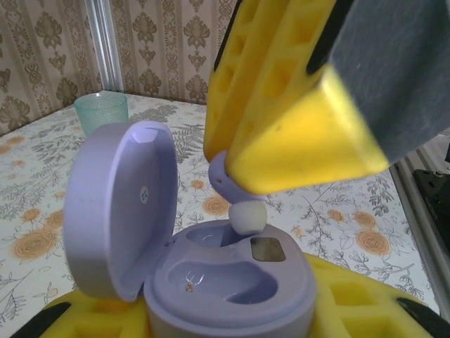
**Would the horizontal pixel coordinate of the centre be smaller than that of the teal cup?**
no

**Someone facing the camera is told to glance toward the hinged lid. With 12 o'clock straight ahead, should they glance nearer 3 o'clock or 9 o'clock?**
3 o'clock

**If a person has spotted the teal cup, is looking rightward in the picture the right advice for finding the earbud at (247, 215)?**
yes

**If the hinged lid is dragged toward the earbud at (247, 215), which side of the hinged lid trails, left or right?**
left

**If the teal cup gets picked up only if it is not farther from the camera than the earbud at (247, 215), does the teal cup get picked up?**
no

